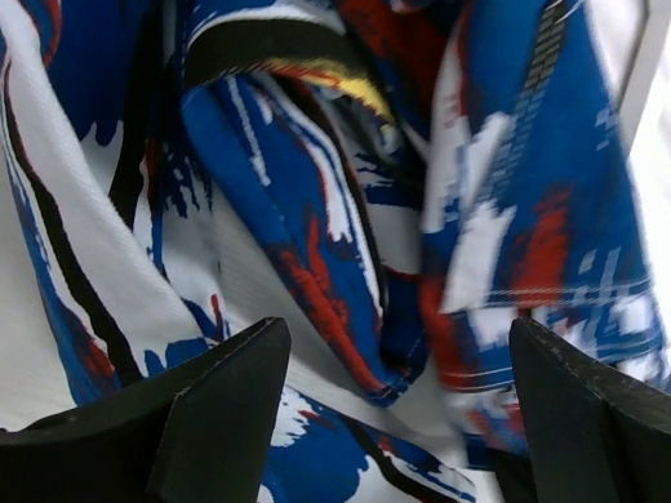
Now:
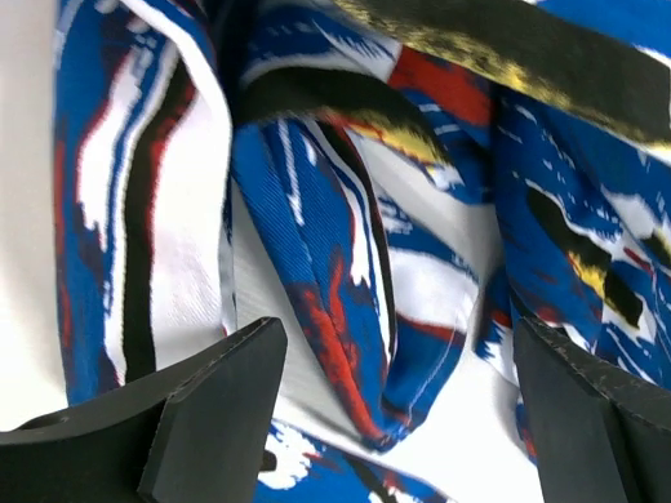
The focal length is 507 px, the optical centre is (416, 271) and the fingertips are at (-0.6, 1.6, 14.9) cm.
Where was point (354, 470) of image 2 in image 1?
[349, 430]
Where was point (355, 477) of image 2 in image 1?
[351, 438]
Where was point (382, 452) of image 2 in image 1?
[384, 404]
